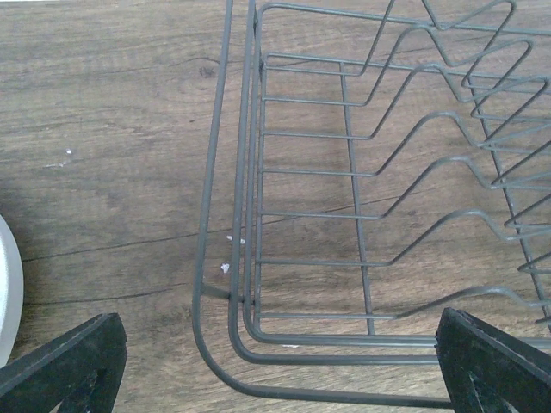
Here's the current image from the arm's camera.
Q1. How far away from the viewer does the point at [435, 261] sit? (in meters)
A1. 0.23 meters.

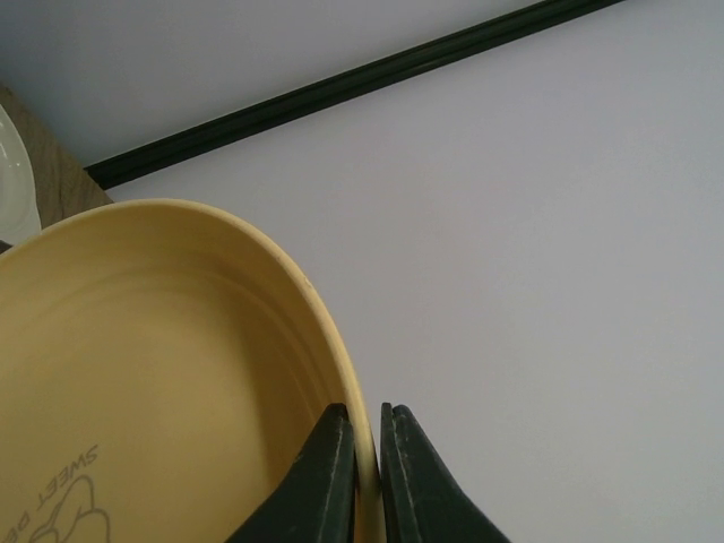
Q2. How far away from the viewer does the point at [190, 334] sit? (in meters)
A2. 0.15 meters.

